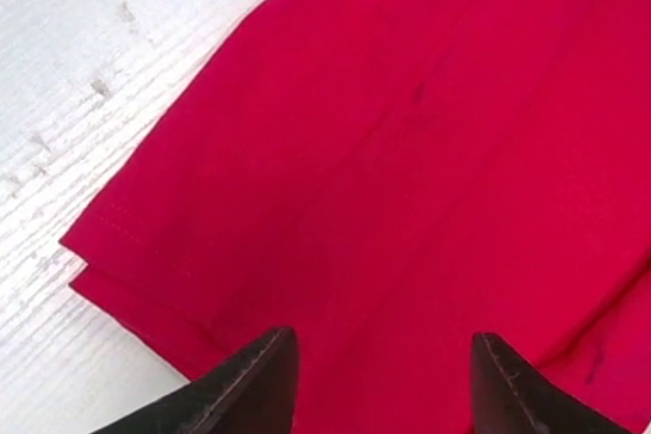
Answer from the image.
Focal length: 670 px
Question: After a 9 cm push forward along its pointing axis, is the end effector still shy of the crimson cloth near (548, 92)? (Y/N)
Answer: Y.

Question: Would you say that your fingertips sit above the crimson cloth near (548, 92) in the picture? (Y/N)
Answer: N.

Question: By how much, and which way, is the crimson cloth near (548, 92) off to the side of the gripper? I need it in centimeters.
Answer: Right 6.7 cm.

